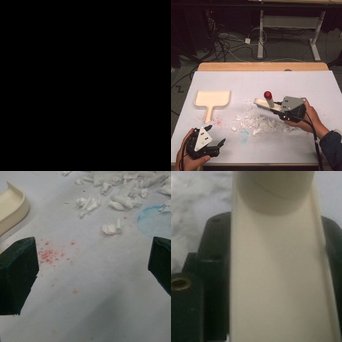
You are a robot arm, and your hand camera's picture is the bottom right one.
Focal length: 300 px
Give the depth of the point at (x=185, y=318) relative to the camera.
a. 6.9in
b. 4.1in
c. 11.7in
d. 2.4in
d.
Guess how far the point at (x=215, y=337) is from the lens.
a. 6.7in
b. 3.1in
b.
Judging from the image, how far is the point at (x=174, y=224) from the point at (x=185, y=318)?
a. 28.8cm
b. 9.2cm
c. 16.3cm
c.
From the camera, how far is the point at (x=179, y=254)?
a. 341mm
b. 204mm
b.
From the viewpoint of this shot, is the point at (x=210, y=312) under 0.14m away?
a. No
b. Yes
b.
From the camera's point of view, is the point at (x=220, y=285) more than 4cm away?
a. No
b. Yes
b.
